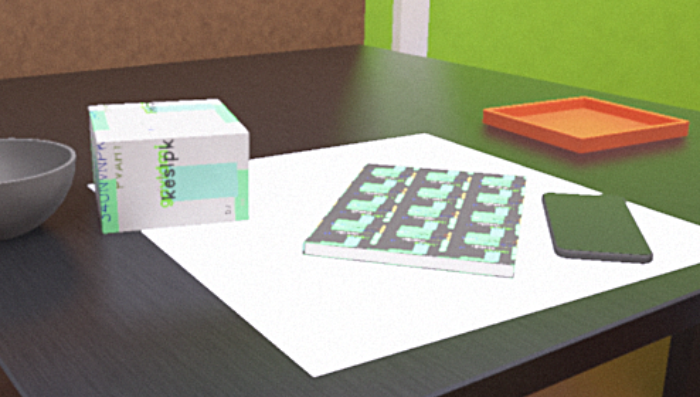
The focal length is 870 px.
What's the camera's distance to the tray seen at 585,124?
=> 1.143 m.
i need the depth for the book seen at 425,220
=> Approximately 0.747 m.
Report the point-to-point distance between the box seen at 169,165 and the book seen at 425,220.
=> Looks like 0.223 m.
Distance from camera to the phone seen at 594,228: does it exceed 0.41 m? Answer yes or no.
=> Yes
Does the spot at 318,237 appear deeper in the image than the spot at 648,118? Answer yes or no.
=> No
